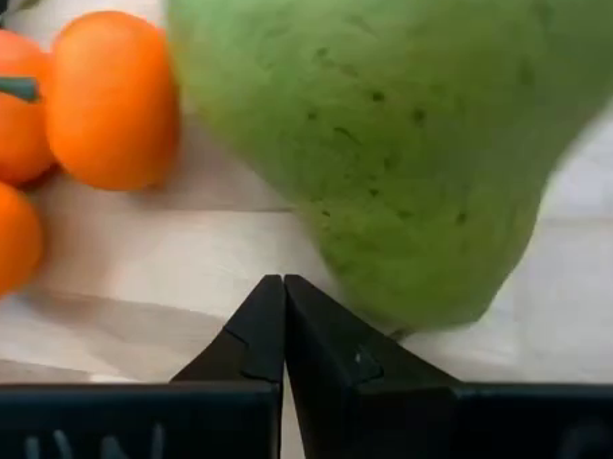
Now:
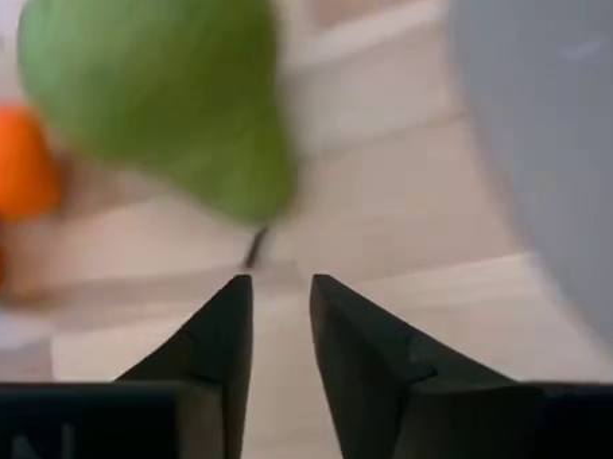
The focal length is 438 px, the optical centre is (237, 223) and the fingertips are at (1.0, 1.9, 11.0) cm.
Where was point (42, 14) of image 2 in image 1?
out of view
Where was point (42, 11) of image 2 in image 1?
out of view
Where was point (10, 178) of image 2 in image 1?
[110, 123]
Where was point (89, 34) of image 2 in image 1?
out of view
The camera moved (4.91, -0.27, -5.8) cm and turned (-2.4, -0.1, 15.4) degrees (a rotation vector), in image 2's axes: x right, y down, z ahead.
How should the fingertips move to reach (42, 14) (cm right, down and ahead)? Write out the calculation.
In image 1: out of view, so can't triangulate
Depth by eye ≈ 11.6 cm
Right of the camera = (x - centre x) · depth / focal length = (42 - 237) · 11.6 / 438 = -5.2 cm
Down from the camera = (y - centre y) · depth / focal length = (14 - 223) · 11.6 / 438 = -5.5 cm
Offset = (right, down, depth) - fingertips = (-5.2, -5.5, 11.6) - (1.0, 1.9, 11.0) = (-6.2, -7.4, 0.6) cm
Between the fingers? no
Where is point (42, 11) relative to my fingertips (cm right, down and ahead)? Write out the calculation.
In image 1: out of view, so can't triangulate
Depth by eye ≈ 11.6 cm
Right of the camera = (x - centre x) · depth / focal length = (42 - 237) · 11.6 / 438 = -5.2 cm
Down from the camera = (y - centre y) · depth / focal length = (11 - 223) · 11.6 / 438 = -5.6 cm
Offset = (right, down, depth) - fingertips = (-5.2, -5.6, 11.6) - (1.0, 1.9, 11.0) = (-6.2, -7.5, 0.6) cm
Between the fingers? no
